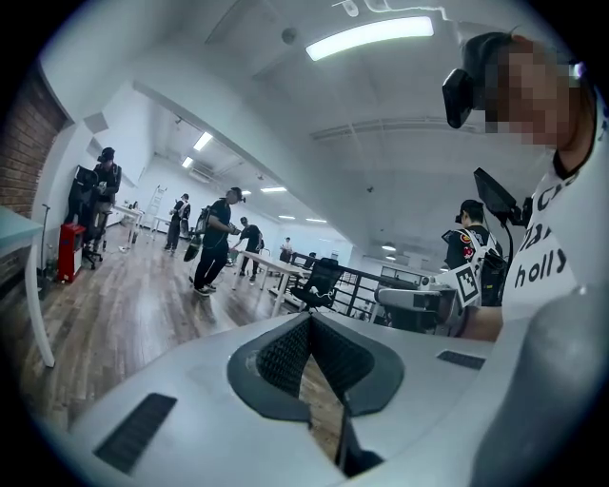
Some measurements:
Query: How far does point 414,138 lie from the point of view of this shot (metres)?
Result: 1.890 metres
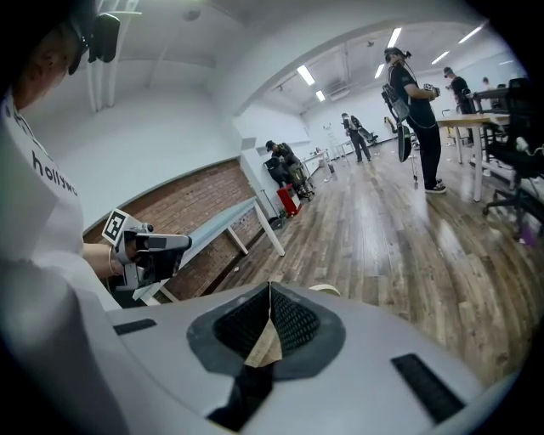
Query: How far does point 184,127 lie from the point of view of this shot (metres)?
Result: 1.378 metres
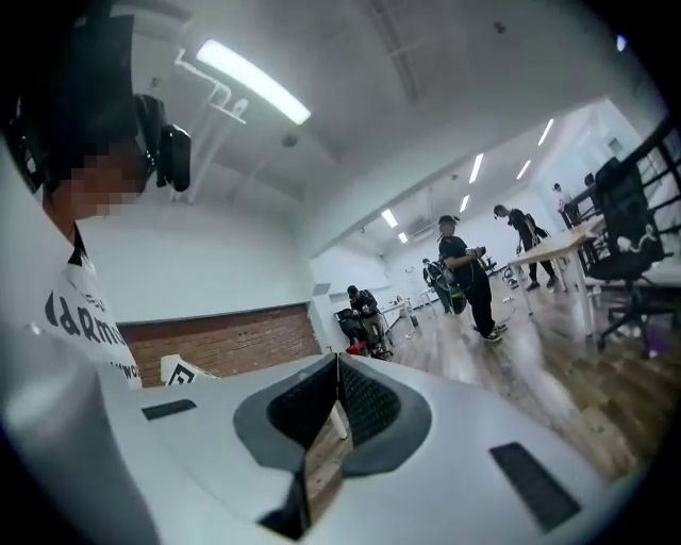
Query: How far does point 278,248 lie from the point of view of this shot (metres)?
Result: 2.389 metres
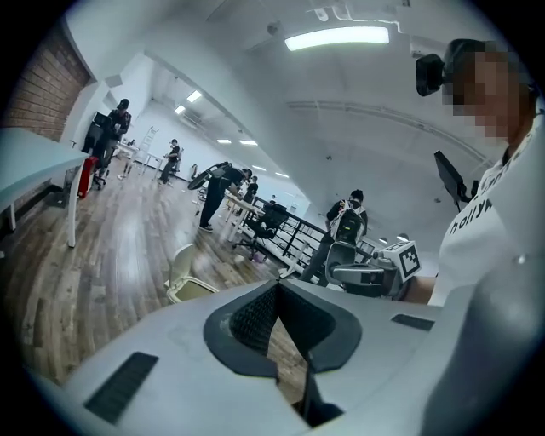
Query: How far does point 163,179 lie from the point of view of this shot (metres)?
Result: 3.626 metres
